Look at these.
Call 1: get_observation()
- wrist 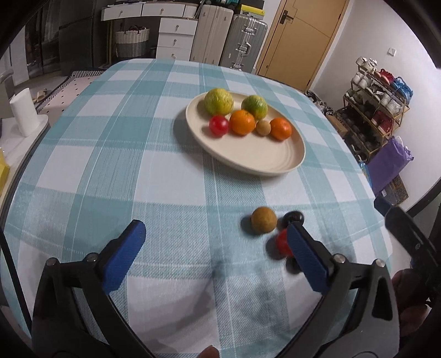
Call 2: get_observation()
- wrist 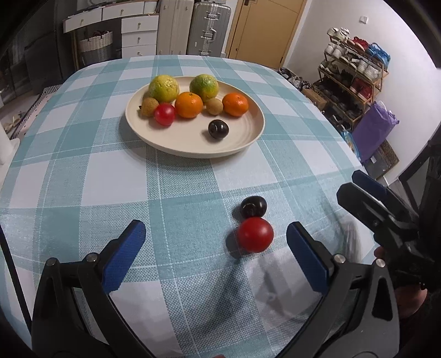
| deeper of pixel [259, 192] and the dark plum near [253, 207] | pixel [259, 192] |
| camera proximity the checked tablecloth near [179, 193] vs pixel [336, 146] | the checked tablecloth near [179, 193] |
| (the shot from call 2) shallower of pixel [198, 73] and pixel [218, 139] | pixel [218, 139] |
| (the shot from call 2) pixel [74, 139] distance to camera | 0.198 meters |
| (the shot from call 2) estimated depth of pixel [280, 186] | 0.221 meters |
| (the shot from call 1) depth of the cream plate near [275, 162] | 0.270 meters |
